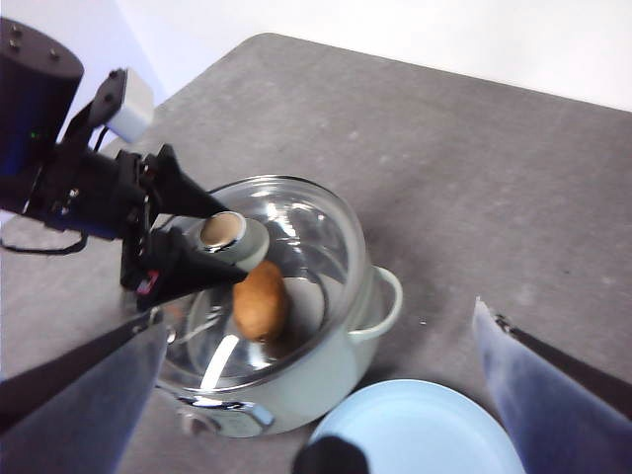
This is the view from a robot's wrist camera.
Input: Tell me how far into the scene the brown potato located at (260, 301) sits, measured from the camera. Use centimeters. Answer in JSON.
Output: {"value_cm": 43.1}
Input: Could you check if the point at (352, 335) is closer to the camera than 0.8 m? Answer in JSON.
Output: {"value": true}
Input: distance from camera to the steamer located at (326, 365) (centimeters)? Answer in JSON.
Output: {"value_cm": 38.4}
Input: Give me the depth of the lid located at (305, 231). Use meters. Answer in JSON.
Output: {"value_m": 0.504}
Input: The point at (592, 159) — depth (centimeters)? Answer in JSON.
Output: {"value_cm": 57.1}
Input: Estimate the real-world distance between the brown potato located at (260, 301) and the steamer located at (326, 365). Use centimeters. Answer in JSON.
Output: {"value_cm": 9.2}
